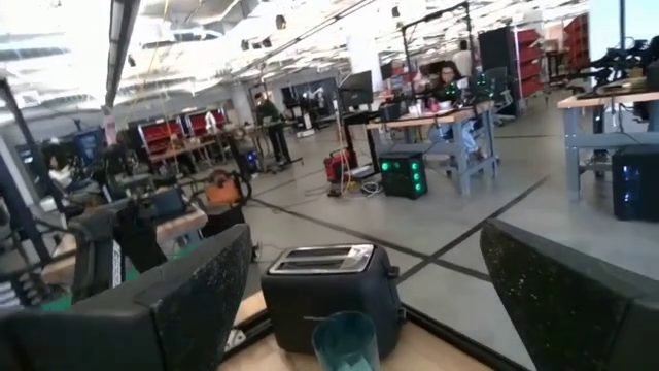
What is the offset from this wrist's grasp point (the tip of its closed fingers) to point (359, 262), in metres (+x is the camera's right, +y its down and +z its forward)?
(0.046, 0.121, 0.491)

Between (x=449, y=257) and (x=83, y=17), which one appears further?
(x=83, y=17)

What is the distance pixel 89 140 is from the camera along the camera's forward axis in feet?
12.79

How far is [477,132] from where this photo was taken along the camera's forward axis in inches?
145.62

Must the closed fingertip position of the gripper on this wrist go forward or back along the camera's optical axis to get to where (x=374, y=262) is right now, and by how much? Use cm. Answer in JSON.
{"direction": "forward", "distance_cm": 49.0}

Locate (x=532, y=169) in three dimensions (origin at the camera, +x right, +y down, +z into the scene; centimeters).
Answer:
(234.2, -17.0, 381.1)

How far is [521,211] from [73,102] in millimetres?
5209

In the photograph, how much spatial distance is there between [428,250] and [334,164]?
8.689ft

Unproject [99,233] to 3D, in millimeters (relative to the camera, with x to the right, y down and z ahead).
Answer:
(-269, 58, 391)

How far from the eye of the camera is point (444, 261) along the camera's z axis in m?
2.50

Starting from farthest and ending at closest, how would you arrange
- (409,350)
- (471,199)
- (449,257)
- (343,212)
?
1. (343,212)
2. (471,199)
3. (449,257)
4. (409,350)

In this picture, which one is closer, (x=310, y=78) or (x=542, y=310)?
(x=542, y=310)

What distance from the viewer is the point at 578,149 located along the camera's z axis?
9.312 ft

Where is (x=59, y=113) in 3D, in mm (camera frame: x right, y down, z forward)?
(-3330, -871, 4101)

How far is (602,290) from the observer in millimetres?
63

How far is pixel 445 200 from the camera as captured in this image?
3619mm

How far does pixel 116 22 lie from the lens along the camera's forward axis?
10.116 feet

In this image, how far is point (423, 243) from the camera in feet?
9.31

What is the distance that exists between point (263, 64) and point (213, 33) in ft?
2.80

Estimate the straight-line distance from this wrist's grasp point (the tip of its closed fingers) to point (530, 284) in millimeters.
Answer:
48

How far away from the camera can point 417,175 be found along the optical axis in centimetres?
388.1

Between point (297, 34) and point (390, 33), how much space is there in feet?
4.92

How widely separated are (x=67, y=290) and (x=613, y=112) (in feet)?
12.87

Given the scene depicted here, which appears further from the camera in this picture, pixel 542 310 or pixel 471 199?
pixel 471 199

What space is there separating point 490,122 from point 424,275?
7.317 ft

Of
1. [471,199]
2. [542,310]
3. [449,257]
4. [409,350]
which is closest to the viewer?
[542,310]

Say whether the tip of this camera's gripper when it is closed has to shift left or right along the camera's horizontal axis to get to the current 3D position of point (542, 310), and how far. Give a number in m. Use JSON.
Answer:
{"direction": "right", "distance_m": 0.040}
